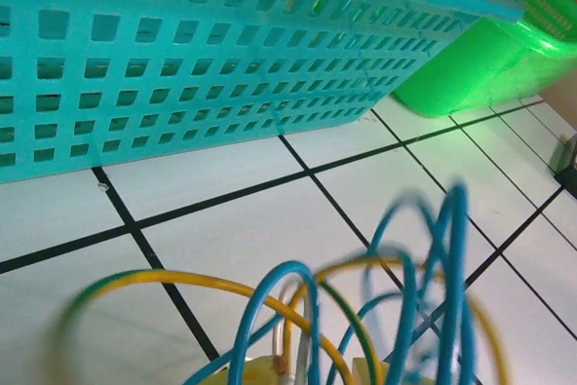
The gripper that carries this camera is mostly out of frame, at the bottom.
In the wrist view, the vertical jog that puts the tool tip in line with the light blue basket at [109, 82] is 63 mm up.
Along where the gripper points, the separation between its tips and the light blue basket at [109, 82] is 46 mm.
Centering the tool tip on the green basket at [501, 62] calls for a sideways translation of 127 mm to the right.
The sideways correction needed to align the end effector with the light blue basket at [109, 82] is 58 mm to the left.
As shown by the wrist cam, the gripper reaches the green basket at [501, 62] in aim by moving up.
